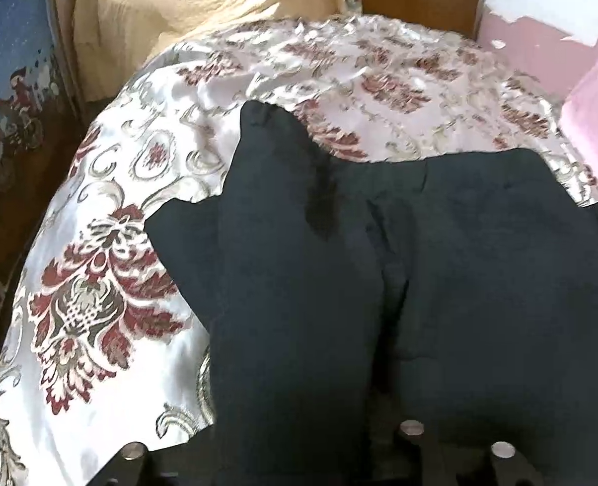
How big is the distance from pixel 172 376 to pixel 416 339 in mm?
136

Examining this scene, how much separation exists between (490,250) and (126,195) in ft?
1.017

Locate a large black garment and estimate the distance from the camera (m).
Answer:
[445, 285], 0.135 m

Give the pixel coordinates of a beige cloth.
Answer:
(182, 2)

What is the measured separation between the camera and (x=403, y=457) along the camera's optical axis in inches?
2.36

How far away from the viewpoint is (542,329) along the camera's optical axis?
11.4 cm

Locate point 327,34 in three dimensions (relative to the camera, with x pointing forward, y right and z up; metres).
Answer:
(0.881, 0.084, 0.736)

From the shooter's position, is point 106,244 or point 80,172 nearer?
point 106,244

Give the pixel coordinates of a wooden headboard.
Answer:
(420, 2)

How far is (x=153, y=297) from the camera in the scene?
7.41 inches

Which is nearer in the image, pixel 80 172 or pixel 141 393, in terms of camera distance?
pixel 141 393

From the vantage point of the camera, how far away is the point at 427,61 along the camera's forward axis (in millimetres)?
712

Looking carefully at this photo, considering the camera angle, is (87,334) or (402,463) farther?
(87,334)

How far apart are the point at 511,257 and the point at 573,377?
0.076m

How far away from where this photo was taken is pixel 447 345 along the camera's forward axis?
120 mm

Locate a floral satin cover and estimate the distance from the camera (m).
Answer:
[112,255], 0.211 m

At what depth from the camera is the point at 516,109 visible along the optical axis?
0.631m

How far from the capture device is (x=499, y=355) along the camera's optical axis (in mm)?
112

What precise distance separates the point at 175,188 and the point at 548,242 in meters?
0.310

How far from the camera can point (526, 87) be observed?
0.761 m

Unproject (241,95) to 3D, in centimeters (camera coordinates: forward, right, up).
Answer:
(45.1, -9.5, 24.2)
